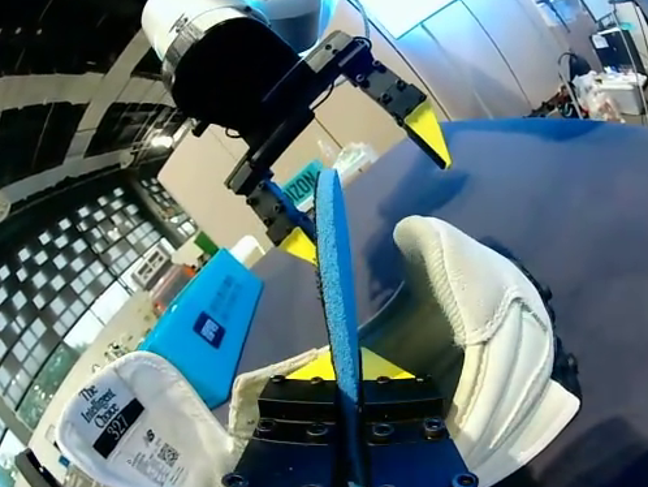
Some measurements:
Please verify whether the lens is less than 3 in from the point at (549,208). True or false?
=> false
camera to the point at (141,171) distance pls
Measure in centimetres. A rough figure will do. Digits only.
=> 745
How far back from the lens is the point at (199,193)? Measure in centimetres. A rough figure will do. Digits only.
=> 239
